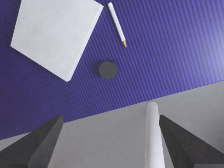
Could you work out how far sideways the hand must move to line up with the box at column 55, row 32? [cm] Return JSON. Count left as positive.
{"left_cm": 15.9}
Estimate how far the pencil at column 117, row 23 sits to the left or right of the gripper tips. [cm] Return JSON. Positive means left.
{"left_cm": -1.5}
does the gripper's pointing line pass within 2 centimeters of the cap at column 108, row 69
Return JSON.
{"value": false}
